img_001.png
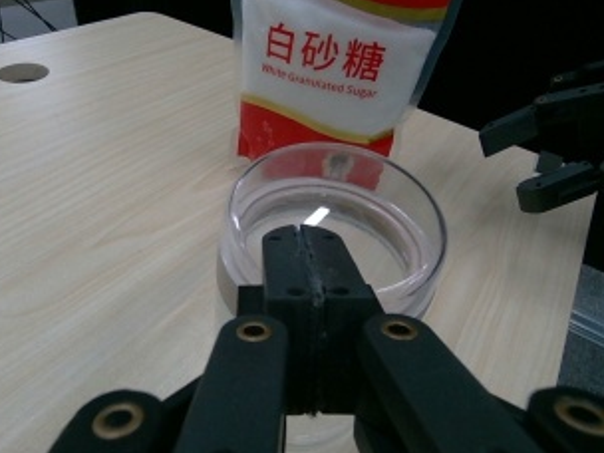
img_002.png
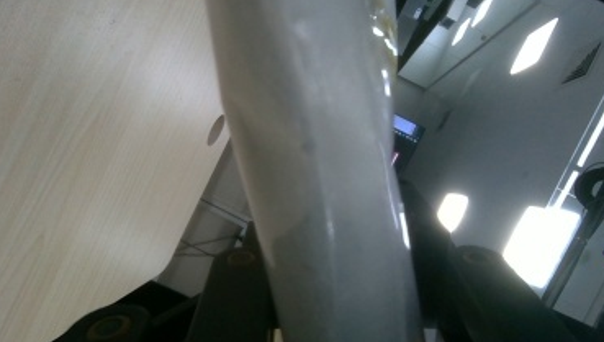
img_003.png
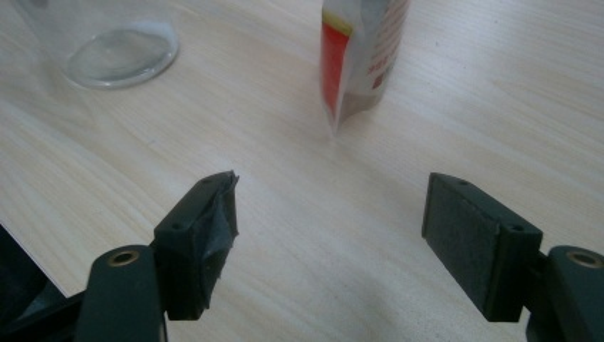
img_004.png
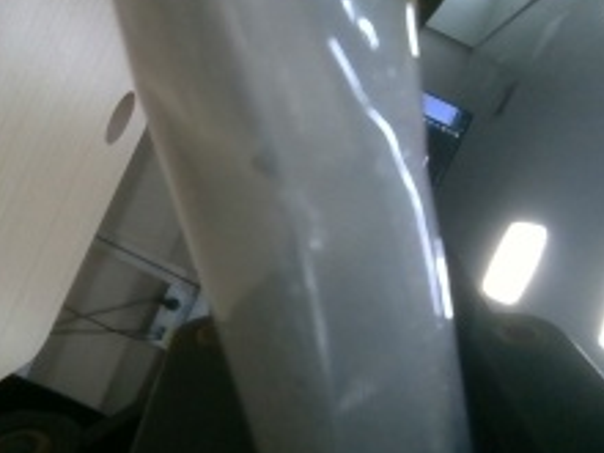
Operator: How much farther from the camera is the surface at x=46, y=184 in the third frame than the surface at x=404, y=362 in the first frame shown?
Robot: 97 millimeters.
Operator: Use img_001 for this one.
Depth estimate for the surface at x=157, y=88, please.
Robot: 440 millimeters.
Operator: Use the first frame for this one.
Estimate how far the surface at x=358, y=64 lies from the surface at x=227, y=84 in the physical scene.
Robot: 247 millimeters.
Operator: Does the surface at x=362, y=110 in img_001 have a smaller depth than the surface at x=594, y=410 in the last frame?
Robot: No.
